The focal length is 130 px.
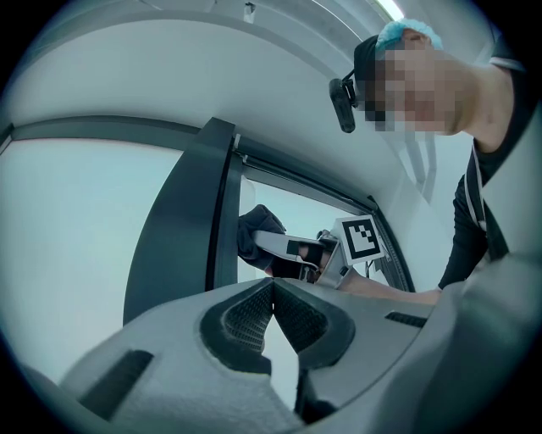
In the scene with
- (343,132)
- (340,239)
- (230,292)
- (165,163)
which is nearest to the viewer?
(230,292)

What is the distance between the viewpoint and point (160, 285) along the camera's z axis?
86 millimetres

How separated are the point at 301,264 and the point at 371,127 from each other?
0.56m

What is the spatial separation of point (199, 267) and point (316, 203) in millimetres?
509

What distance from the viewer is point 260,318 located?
0.08 meters

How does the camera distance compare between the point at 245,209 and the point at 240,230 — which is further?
the point at 245,209

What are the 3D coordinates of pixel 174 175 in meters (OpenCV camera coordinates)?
(-0.136, -0.057, 0.153)

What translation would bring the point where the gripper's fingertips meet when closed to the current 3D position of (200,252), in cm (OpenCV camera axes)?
(-8.2, -1.5, 1.3)

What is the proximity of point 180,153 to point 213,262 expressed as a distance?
0.37 m

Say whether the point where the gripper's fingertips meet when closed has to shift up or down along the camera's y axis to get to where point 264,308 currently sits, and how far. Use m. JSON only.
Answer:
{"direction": "down", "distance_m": 0.020}

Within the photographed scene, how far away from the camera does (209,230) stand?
0.14 metres

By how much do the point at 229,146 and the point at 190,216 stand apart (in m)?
0.21

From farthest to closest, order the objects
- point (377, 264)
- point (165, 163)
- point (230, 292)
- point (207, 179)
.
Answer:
point (377, 264)
point (165, 163)
point (207, 179)
point (230, 292)

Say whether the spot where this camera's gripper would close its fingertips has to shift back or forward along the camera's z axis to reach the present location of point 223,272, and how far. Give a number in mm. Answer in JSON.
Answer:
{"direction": "forward", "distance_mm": 36}

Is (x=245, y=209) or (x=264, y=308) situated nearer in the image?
(x=264, y=308)

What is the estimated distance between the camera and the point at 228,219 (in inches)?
7.53

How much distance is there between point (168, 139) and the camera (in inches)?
11.30

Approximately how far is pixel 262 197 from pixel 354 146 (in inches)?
16.77

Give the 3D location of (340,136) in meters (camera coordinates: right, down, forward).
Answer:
(0.256, -0.291, 0.390)

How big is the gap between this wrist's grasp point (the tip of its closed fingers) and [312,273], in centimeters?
9.4

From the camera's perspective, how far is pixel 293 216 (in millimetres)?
437

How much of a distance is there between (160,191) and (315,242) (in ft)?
0.70

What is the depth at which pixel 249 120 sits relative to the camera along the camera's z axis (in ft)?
1.09

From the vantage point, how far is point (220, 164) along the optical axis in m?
0.21

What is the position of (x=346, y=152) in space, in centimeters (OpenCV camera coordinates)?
(31.2, -26.2, 44.4)

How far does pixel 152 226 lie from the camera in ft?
0.35

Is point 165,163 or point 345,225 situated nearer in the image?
point 345,225
